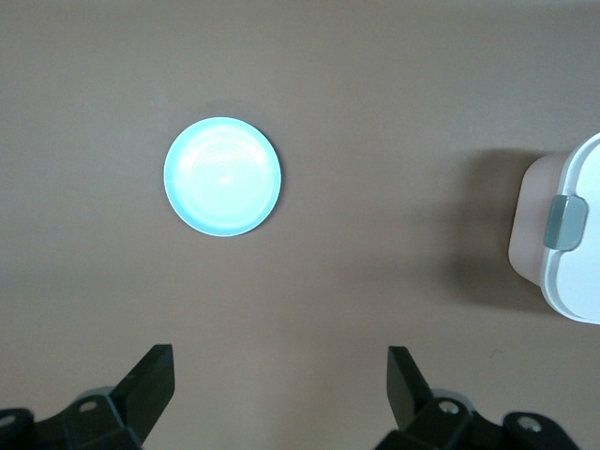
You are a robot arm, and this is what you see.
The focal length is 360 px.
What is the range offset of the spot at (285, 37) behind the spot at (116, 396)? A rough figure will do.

0.43 meters

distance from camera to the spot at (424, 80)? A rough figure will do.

0.55 meters

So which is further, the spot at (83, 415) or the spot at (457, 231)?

the spot at (457, 231)

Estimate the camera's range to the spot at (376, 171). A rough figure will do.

0.58 meters

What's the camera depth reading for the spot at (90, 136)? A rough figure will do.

0.58 meters

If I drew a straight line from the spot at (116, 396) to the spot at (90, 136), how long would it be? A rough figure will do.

0.58 meters

